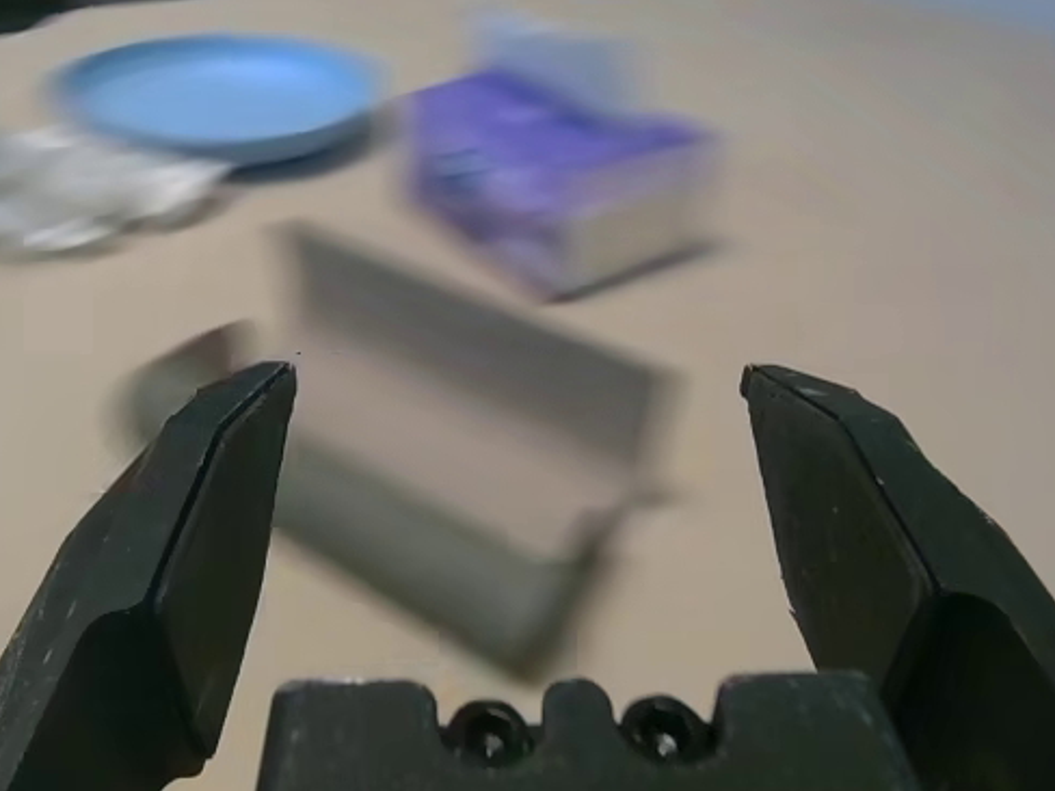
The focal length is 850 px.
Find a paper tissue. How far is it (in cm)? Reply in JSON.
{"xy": [580, 189], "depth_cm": 35.6}
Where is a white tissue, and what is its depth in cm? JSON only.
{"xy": [42, 191], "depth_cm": 37.4}
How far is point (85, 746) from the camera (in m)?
0.071
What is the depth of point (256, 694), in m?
0.208
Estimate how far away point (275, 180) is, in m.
0.454
